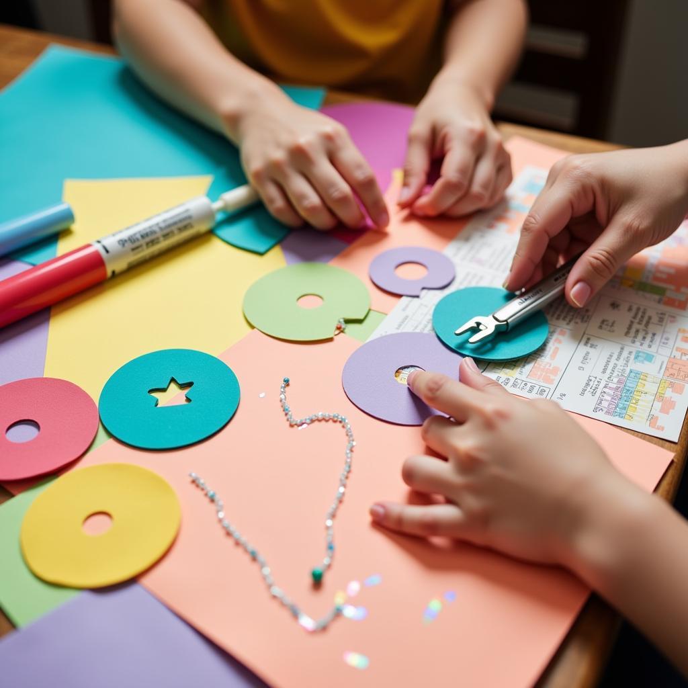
- In this picture, how far from the camera is the teal construction paper seen at column 168, row 419 (cm)? Return JSON.
- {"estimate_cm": 53}
- The green construction paper seen at column 295, row 285 and the hole punch tool seen at column 519, row 307: distance (cm)? Return JSON.
- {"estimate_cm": 14}
- What's the z-distance of the white marker barrel from the camera (cm)? Return JSON.
- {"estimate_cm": 64}
- What's the distance to the green construction paper seen at column 295, row 285 from the camera position (cm)? Return JSON.
- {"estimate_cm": 62}
